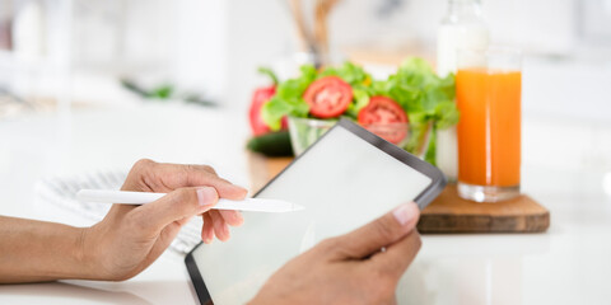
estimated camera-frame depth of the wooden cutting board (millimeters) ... 1084
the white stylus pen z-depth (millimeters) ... 838
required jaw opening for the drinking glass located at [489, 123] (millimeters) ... 59
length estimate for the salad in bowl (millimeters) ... 198
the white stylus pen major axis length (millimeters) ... 164
